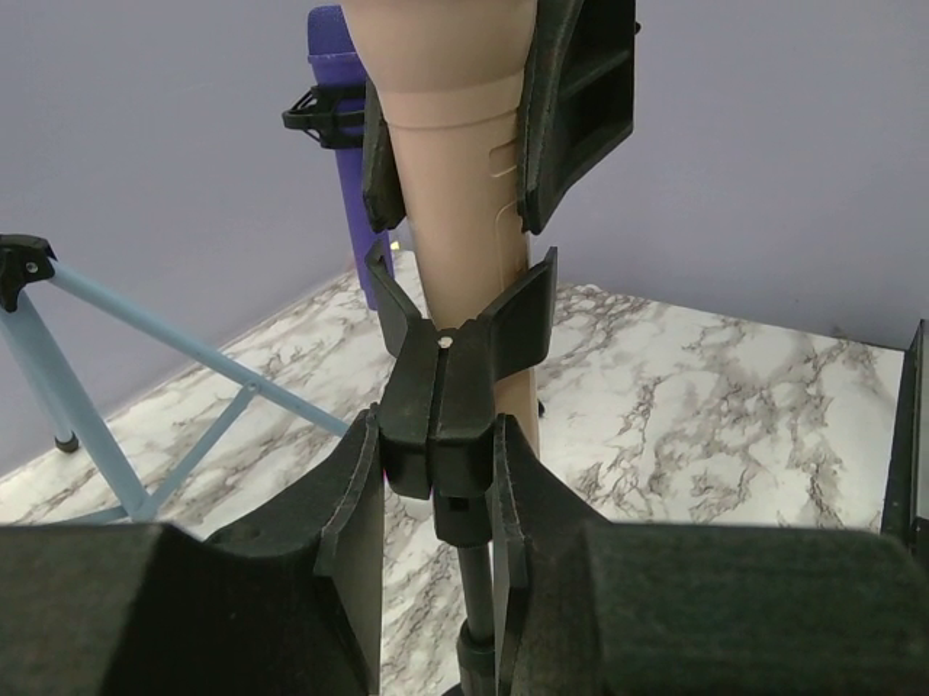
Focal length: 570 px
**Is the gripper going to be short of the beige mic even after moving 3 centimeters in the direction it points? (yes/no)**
yes

